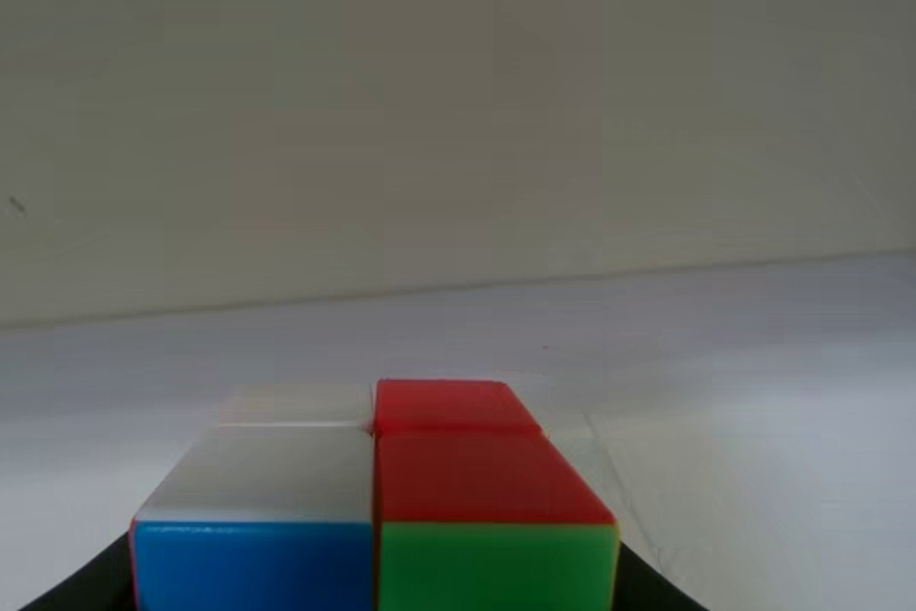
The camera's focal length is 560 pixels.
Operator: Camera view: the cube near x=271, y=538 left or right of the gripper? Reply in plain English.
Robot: To line up with the cube near x=271, y=538, the gripper must shift left.
